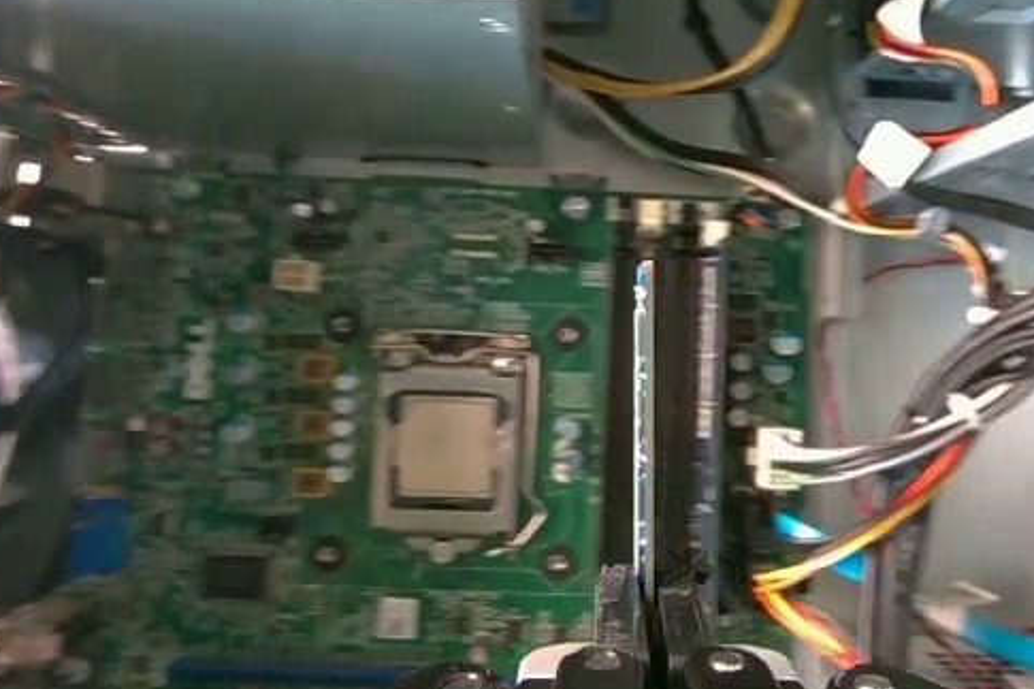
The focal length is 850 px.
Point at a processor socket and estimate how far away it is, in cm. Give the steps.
Pixel: (455, 451)
Opposite edges: (452, 536), (456, 334)
Span in the image = √((456 - 452)² + (536 - 334)²) = 202 px
Real span ≈ 6.6 cm
Distance = focal length · real span / span in the image = 850 · 6.6 / 202 = 27.8 cm
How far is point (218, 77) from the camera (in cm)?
20.7
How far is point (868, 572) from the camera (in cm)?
23.9
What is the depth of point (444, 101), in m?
0.220
